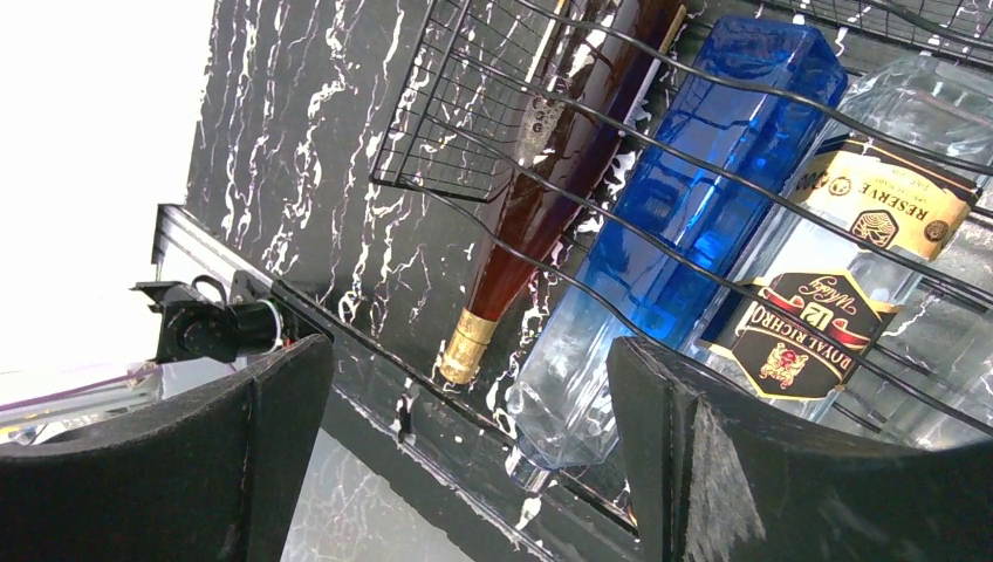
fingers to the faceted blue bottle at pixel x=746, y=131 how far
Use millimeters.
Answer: around 201 mm
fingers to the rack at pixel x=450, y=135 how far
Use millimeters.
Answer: around 342 mm
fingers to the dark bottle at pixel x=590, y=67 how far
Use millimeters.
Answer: around 223 mm
